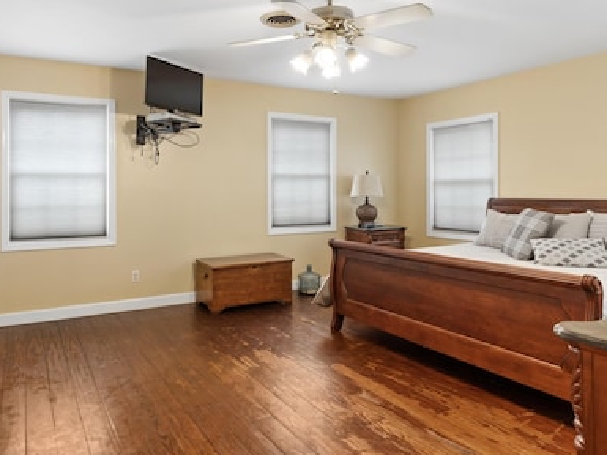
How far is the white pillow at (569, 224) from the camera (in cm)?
395.9
